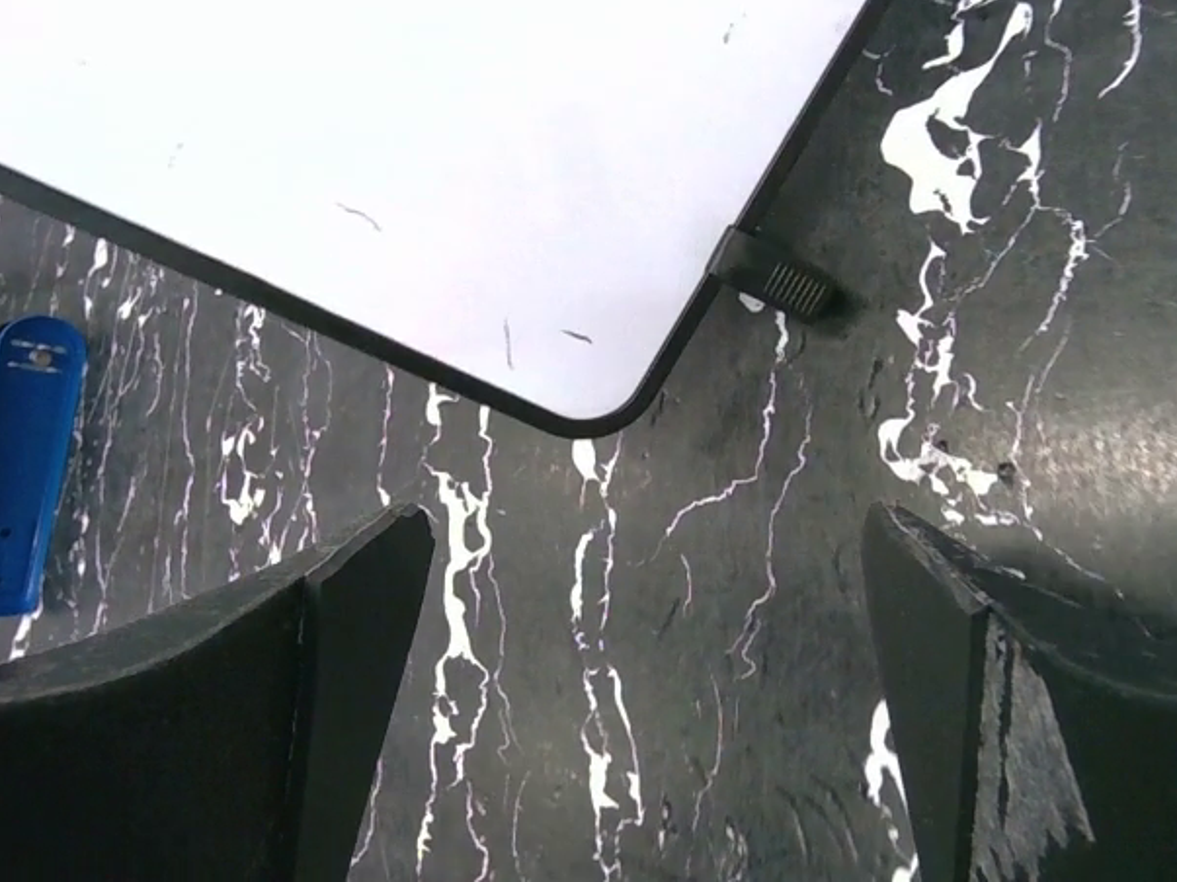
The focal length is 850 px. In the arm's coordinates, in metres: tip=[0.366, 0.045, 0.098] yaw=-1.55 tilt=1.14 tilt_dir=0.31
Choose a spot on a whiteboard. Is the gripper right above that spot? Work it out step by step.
Whiteboard: at (455, 131)
Spot straight below the gripper: (823, 539)
Error right in the picture ~ -0.047 m
Error up in the picture ~ 0.089 m
Picture right, in the arm's axes = (cos(yaw), sin(yaw)) = (cos(-1.55), sin(-1.55)) = (0.021, -1.000)
Picture up, in the arm's axes = (-sin(yaw), cos(yaw)) = (1.000, 0.021)
Move = error right * picture right + error up * picture up = -0.047 * (0.021, -1.000) + 0.089 * (1.000, 0.021) = (0.088, 0.049) m
New position = tip + move = (0.366, 0.045) + (0.088, 0.049) = (0.454, 0.094) m
Distance to move = sqrt(0.088**2 + 0.049**2) = 0.101 m
Lined up (within 0.02 m)? 0.101 >= 0.02, so no
